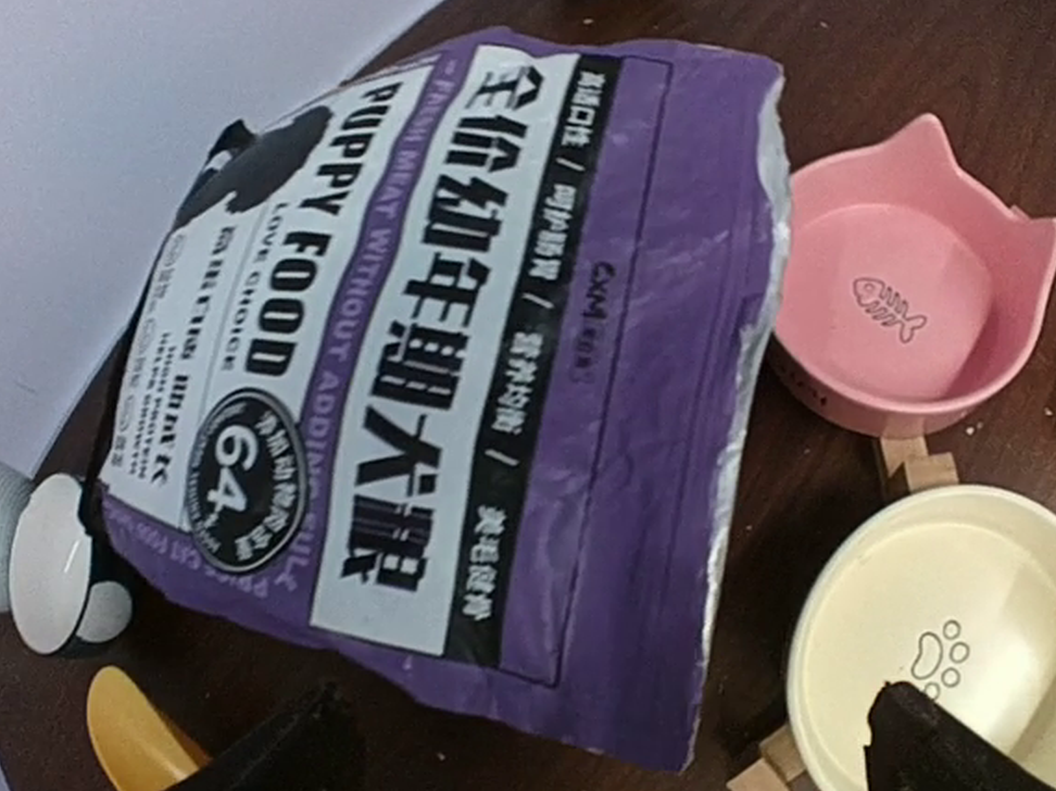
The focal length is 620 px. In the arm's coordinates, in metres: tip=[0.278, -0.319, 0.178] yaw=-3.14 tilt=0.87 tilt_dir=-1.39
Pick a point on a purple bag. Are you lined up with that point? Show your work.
Purple bag: at (456, 315)
Where the gripper would land if it went straight down: (666, 706)
Error right in the image: about -0.059 m
Error up in the image: about 0.113 m
Image right, in the arm's axes = (cos(yaw), sin(yaw)) = (cos(-3.14), sin(-3.14)) = (-1.000, -0.002)
Image up, in the arm's axes = (-sin(yaw), cos(yaw)) = (0.002, -1.000)
Move = error right * image right + error up * image up = -0.059 * (-1.000, -0.002) + 0.113 * (0.002, -1.000) = (0.059, -0.113) m
New position = tip + move = (0.278, -0.319) + (0.059, -0.113) = (0.337, -0.432) m
Distance to move = sqrt(0.059^2 + (-0.113)^2) = 0.127 m
Lined up (within 0.02 m)? 0.127 >= 0.02, so no
